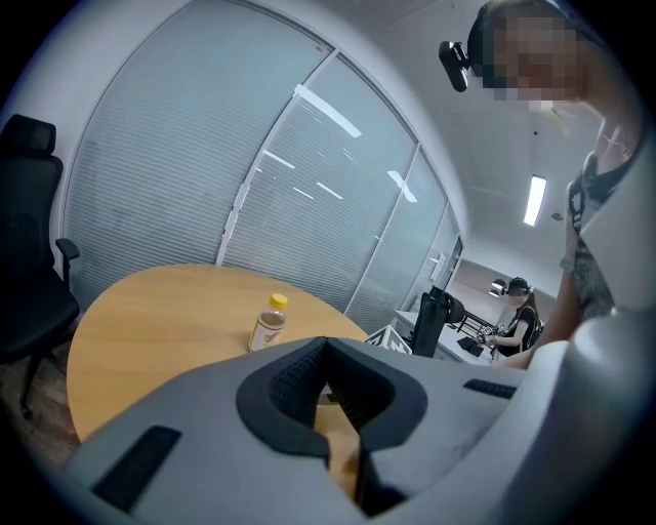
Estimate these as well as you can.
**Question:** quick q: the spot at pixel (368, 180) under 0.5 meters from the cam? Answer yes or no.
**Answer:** No.

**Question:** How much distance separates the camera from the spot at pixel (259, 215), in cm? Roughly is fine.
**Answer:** Roughly 81 centimeters.

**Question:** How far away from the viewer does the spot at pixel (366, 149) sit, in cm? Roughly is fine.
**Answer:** Roughly 97 centimeters.

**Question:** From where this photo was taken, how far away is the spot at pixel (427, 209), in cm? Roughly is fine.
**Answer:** Roughly 159 centimeters.

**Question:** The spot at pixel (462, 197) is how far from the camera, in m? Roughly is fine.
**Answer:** Roughly 2.07 meters.

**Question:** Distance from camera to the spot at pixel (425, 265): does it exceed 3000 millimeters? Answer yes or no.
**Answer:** No.

